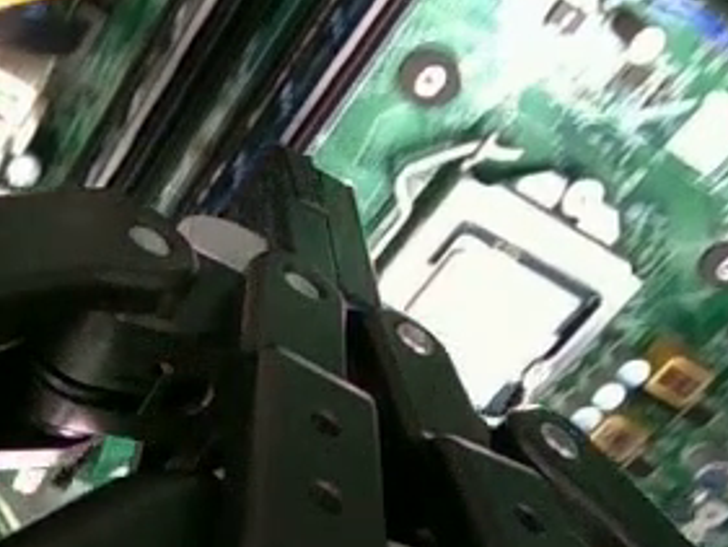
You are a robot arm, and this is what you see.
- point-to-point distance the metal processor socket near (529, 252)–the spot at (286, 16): 6.8 cm
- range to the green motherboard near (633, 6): 18.9 cm
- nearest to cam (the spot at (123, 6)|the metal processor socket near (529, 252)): the spot at (123, 6)
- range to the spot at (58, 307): 10.4 cm
